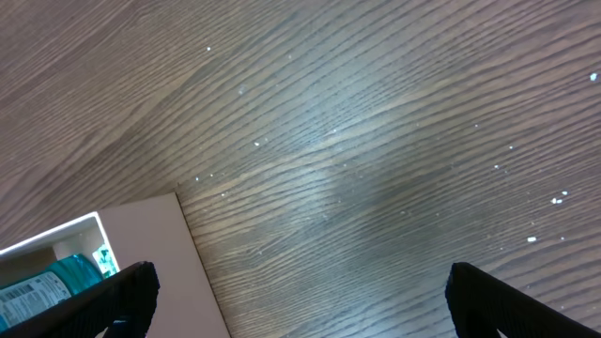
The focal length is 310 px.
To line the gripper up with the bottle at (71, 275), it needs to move 0.248 m to the left.
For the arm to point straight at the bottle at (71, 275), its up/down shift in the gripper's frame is 0.173 m down.
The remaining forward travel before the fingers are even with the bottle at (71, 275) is 0.177 m.
